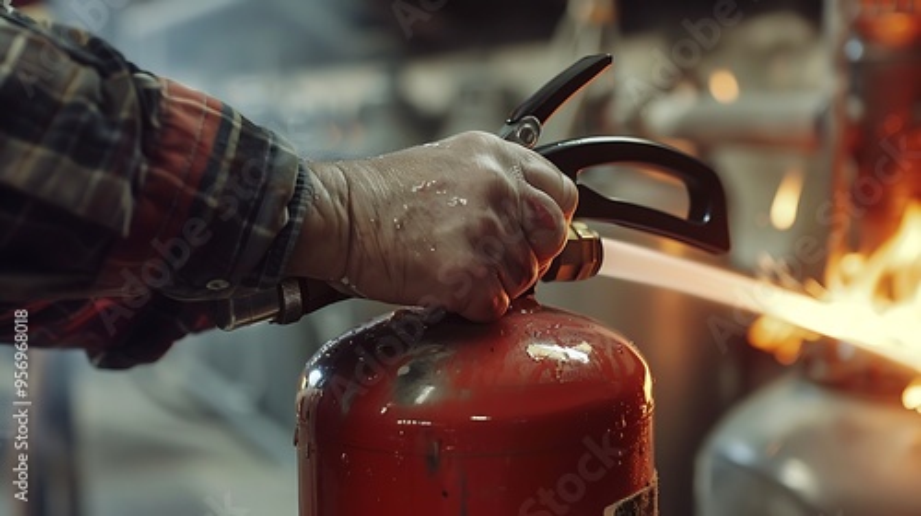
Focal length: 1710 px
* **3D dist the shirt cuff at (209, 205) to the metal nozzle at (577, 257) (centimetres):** 21
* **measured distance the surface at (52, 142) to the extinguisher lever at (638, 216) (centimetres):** 31
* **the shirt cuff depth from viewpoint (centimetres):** 73
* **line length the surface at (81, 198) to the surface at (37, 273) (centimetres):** 4
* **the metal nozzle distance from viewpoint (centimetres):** 85
